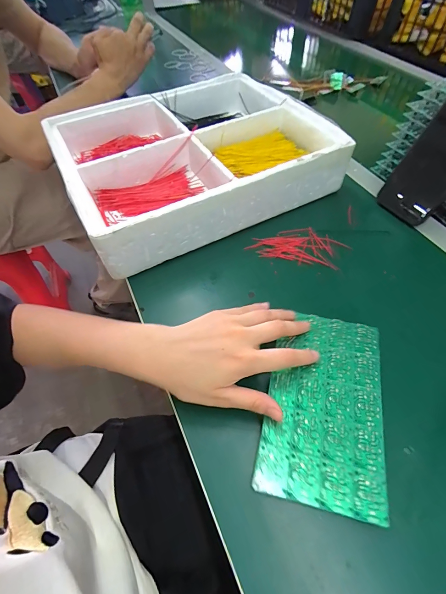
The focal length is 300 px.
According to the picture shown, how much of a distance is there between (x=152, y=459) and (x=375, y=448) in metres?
0.241

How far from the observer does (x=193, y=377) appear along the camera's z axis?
0.821 ft

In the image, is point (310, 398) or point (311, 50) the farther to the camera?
point (311, 50)

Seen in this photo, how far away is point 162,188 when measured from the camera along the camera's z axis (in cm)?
44.5

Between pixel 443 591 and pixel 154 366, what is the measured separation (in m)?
0.267

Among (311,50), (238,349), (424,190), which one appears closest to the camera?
(238,349)

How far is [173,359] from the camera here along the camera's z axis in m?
0.250

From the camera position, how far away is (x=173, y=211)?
1.113ft

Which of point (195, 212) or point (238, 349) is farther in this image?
point (195, 212)

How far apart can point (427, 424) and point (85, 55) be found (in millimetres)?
994

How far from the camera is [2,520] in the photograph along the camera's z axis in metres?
0.195

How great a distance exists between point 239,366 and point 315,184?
0.310 m

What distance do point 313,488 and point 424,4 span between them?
112.7 centimetres

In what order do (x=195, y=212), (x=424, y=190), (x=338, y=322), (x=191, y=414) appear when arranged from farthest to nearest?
(x=424, y=190)
(x=195, y=212)
(x=338, y=322)
(x=191, y=414)

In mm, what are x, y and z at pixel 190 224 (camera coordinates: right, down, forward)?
(-40, -90, 367)

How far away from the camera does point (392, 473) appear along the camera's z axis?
0.850 ft

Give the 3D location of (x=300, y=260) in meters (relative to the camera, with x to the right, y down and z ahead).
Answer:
(0.102, -0.049, 0.390)

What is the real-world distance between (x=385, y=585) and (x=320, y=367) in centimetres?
16.1

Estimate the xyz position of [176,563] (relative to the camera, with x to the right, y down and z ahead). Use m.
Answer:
(-0.049, 0.281, 0.312)

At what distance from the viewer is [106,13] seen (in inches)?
41.03

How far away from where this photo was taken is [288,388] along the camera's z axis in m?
0.281

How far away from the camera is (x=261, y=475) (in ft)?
0.786

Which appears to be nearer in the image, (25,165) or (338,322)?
(338,322)
